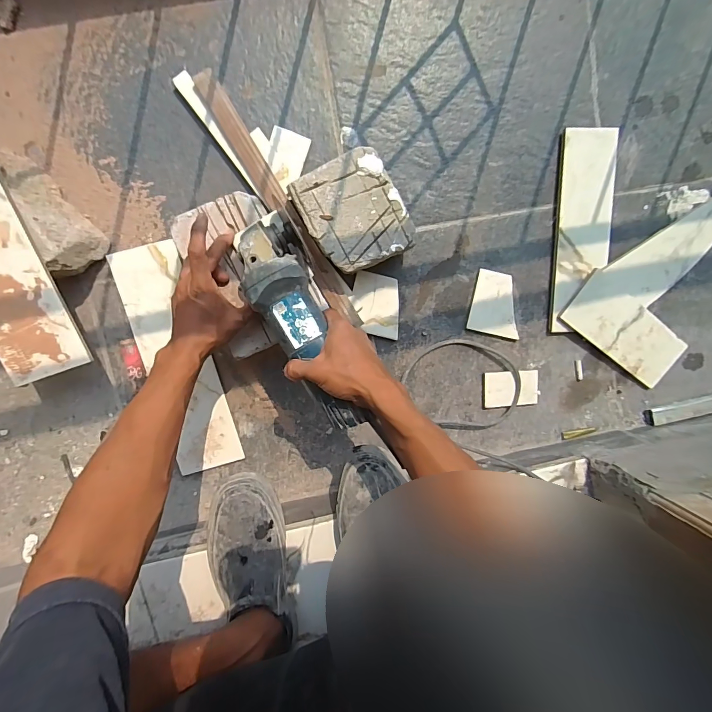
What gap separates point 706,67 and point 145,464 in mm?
945

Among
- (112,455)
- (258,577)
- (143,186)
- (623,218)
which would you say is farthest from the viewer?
(623,218)

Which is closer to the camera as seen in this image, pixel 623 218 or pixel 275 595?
pixel 275 595

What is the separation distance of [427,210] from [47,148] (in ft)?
1.733

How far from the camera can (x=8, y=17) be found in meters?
0.468

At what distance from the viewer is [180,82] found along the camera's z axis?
0.497 metres

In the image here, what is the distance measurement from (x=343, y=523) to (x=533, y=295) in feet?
1.483

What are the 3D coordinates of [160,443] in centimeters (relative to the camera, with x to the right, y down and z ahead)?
(-18.6, 8.4, 35.7)

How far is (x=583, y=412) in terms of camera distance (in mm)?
636

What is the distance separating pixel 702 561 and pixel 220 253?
25.45 inches

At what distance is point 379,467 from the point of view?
518 millimetres

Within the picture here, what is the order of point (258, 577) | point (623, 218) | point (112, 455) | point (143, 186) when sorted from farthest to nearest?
point (623, 218) → point (143, 186) → point (258, 577) → point (112, 455)

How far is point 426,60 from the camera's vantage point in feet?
1.777

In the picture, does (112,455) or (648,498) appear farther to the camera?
(648,498)

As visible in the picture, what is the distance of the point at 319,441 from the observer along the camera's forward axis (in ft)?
1.960

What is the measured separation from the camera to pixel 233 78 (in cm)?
51.7

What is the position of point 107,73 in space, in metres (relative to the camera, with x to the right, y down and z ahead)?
(-0.330, -0.374, 0.497)

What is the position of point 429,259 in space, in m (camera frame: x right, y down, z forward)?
(0.114, -0.147, 0.581)

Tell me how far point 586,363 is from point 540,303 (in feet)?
0.419

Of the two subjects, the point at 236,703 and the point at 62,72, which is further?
the point at 62,72

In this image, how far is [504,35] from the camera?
0.548 meters

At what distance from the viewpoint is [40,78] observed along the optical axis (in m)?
0.487

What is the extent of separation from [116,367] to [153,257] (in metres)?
0.171
